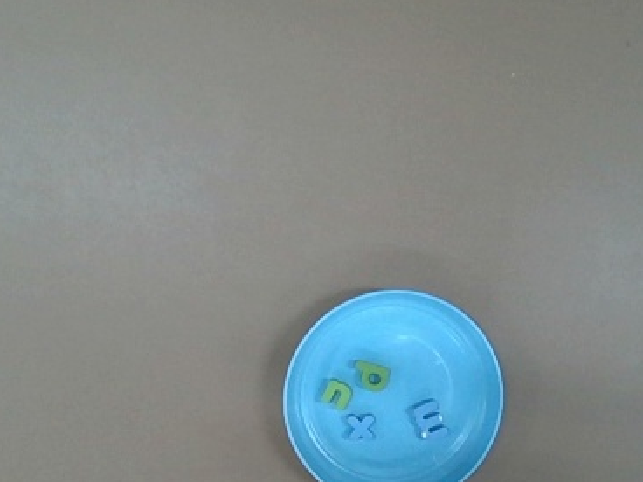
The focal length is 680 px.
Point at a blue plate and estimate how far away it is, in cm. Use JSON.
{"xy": [394, 393], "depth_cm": 63.0}
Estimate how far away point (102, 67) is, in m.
0.589
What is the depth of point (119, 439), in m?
0.626
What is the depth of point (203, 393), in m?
0.625
